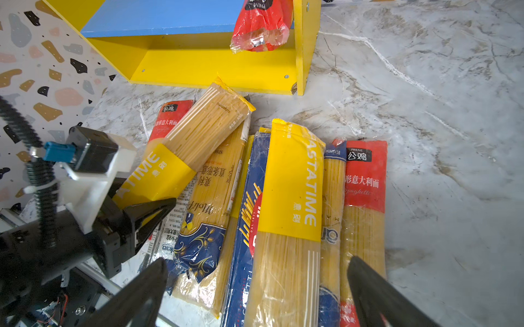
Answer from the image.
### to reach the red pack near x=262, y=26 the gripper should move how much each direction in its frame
9 millimeters right, 125 millimeters up and 214 millimeters forward.

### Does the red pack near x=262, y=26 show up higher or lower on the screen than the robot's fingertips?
Higher.

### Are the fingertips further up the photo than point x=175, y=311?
Yes.

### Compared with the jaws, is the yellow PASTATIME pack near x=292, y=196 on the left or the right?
Right.

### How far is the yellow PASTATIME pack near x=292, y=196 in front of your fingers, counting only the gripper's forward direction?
About 126 millimeters.

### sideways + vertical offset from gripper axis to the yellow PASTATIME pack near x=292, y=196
45 millimeters right and 55 millimeters down.

